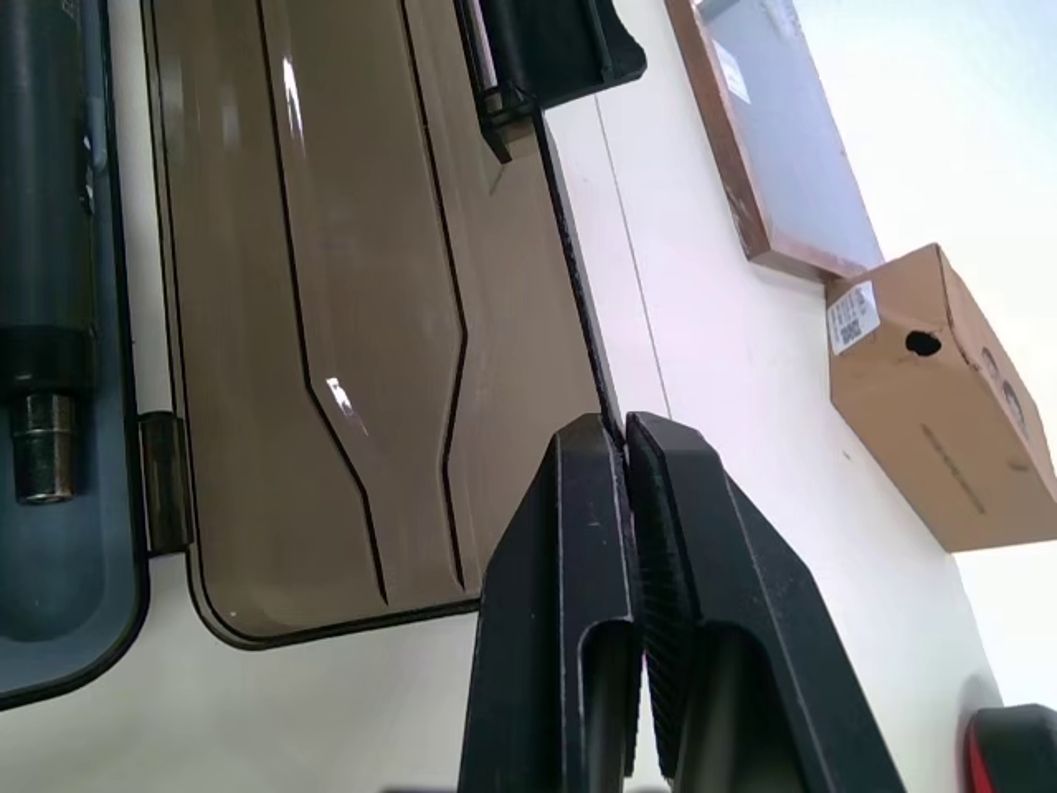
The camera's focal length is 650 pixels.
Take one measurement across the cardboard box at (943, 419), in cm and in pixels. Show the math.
True size ≈ 23.4 cm
Endpoints: (859, 276), (1017, 543)
Apparent size = sqrt((1017 - 859)^2 + (543 - 276)^2) = 310 px
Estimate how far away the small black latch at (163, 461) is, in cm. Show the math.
True size ≈ 2.8 cm
Endpoints: (160, 411), (170, 551)
Apparent size = sqrt((170 - 160)^2 + (551 - 411)^2) = 140 px
Distance = focal length * true size / apparent size = 650 * 2.8 / 140 = 13.0 cm
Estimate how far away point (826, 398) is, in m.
0.424
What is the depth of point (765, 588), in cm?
6.2
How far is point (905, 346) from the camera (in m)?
0.408
